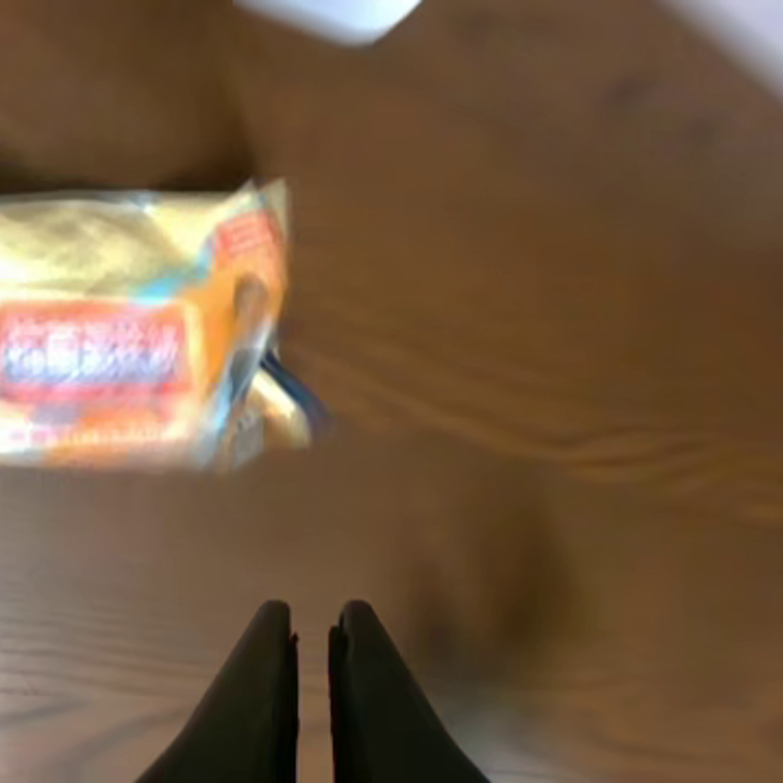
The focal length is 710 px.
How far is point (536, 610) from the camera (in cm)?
52.6
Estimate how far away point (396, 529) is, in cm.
45.6
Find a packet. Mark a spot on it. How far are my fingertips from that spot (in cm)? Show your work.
Where the fingertips would meet: at (300, 643), depth ≈ 9.5 cm
Packet: at (38, 327), depth ≈ 30.1 cm
Ahead = object depth - fingertip depth = 30.1 - 9.5 = 20.6 cm
Right of the fingertips ≈ -11.4 cm
Down from the fingertips ≈ -6.2 cm
Total distance = √(ahead² + right² + down²) = √(20.6² + (-11.4)² + (-6.2)²) = 24.3 cm
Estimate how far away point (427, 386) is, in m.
0.45
